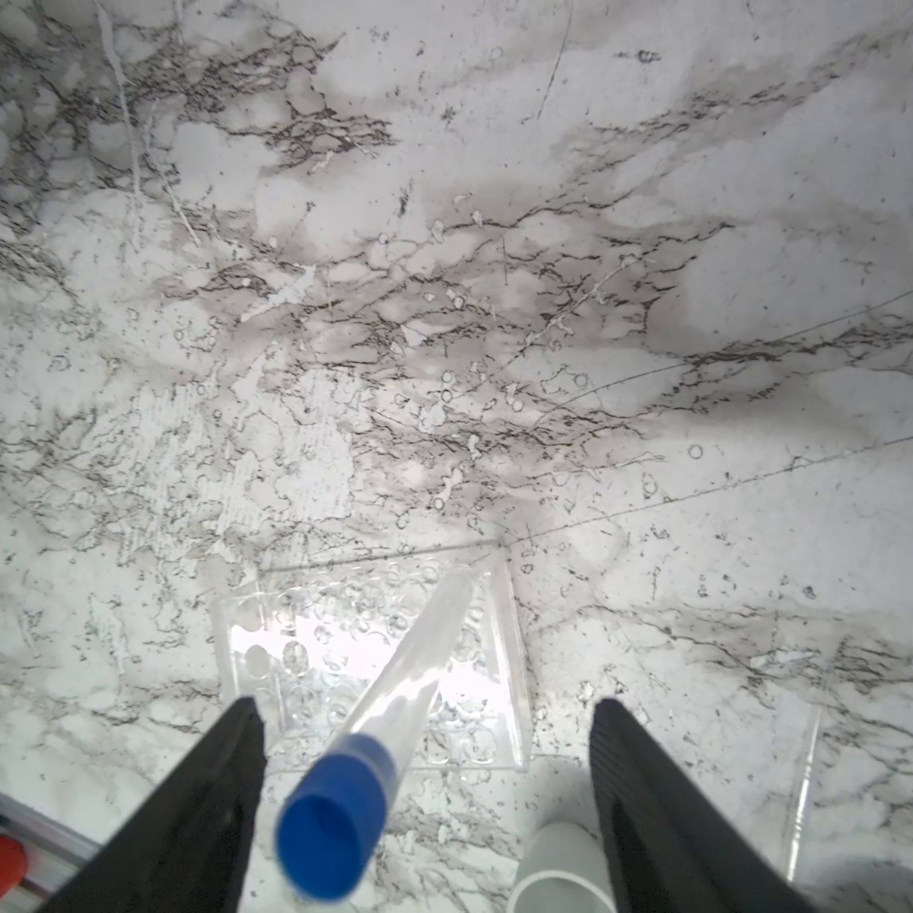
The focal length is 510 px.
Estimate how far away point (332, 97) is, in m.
0.248
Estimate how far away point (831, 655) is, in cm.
19.9
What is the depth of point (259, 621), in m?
0.265
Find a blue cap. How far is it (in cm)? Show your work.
Pixel: (331, 825)
Opposite edges: (290, 796), (380, 834)
Span in the image = sqrt((380 - 290)^2 + (834 - 796)^2) = 98 px
Actual span: about 1.7 cm
Distance from the camera = focal length * actual span / span in the image = 510 * 1.7 / 98 = 8.8 cm
